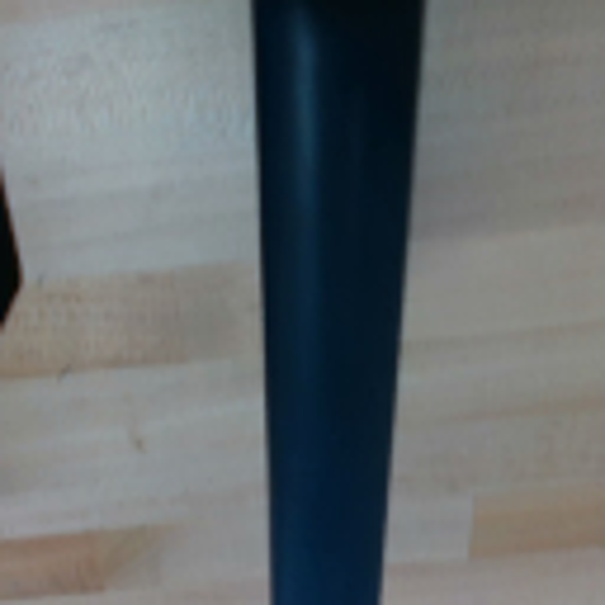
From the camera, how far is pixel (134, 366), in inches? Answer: ~9.6 inches.
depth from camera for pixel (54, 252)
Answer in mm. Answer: ~220 millimeters.
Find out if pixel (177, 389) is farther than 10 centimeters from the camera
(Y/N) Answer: Y.
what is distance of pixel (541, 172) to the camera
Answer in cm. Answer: ~21.1 centimeters.
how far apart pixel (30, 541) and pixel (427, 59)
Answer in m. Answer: ~0.244 meters.
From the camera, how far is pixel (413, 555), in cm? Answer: ~29.4 centimeters.
